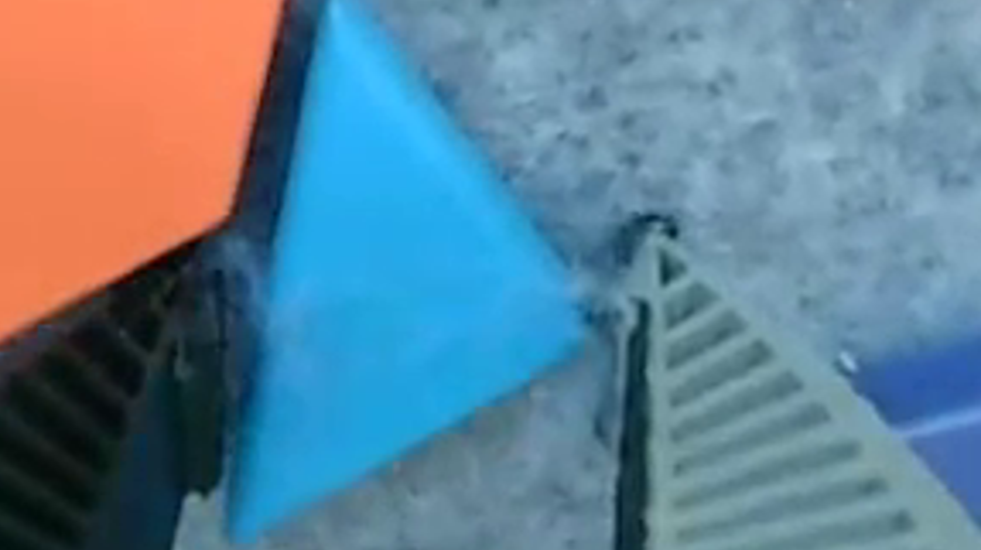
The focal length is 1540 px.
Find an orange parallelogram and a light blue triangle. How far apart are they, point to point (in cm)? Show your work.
Orange parallelogram: at (25, 121), depth ~ 10.7 cm
Light blue triangle: at (422, 298), depth ~ 11.0 cm
Difference across the image ~ 3.1 cm
Depth difference = 11.0 - 10.7 = 0.3 cm
Total distance = sqrt(difference across the image**2 + depth difference**2) = sqrt(3.1**2 + 0.3**2) = 3.1 cm
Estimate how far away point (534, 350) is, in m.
0.112
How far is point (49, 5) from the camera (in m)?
0.103
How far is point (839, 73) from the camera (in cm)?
11.4
